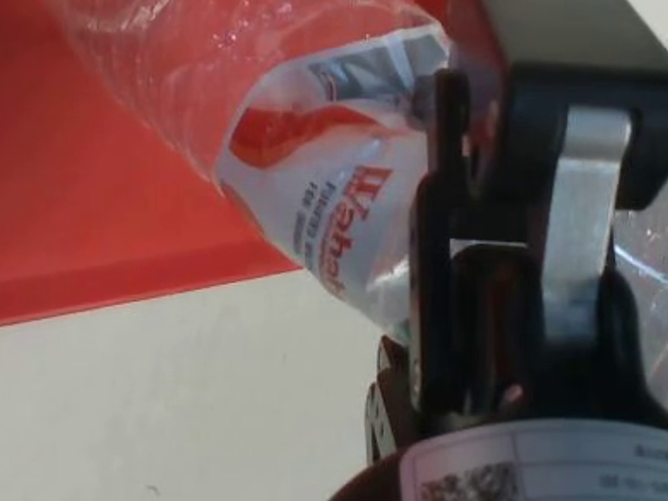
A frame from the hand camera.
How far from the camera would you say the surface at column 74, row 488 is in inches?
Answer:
18.3 in.
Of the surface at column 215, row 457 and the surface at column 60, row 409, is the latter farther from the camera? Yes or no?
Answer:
No.
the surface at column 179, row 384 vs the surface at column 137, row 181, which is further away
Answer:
The surface at column 179, row 384.
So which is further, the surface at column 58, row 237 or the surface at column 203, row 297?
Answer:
The surface at column 203, row 297.
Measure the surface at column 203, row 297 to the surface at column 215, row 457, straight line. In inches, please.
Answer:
4.6 in.
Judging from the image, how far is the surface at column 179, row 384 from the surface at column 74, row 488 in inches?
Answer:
2.6 in.
